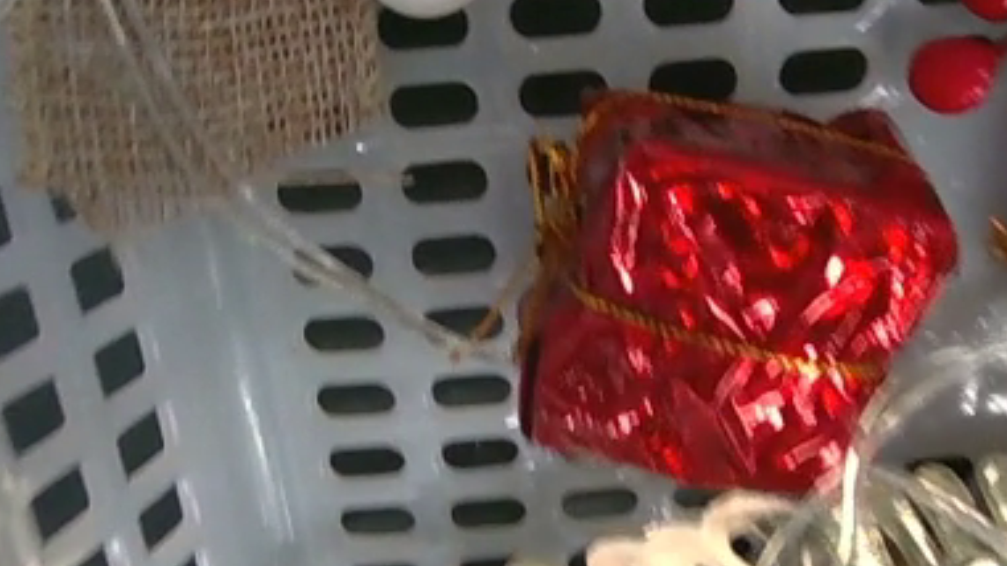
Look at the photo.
The real width of the red foil gift is roughly 1.5 inches.
